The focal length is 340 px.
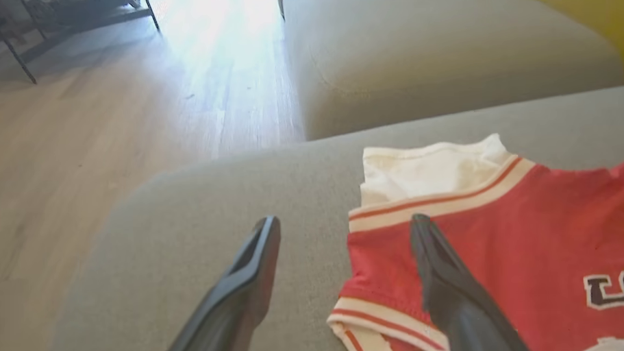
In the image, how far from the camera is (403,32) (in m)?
0.598

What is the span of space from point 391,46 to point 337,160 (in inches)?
12.81

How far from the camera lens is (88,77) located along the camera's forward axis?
162.2 centimetres

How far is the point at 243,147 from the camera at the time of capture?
1.029 metres

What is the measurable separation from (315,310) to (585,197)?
21.2 centimetres

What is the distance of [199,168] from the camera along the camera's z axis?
1.252ft

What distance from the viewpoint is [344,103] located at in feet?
1.735

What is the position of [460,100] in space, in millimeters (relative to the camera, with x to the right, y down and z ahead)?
(235, -119, 516)

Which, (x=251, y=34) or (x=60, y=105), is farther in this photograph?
(x=251, y=34)

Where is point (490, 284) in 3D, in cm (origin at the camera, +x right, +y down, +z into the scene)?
(11.0, 6.7, 19.2)

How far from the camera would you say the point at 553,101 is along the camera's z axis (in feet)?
1.238

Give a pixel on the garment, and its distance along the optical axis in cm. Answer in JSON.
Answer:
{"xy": [590, 243], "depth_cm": 20.3}

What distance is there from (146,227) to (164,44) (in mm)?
1802

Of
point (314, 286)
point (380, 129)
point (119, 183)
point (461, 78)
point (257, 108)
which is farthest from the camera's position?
point (257, 108)

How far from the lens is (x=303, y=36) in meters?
0.751

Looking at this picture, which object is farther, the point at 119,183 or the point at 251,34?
the point at 251,34

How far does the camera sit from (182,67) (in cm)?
157.3

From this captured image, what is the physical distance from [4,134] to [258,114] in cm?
96.5
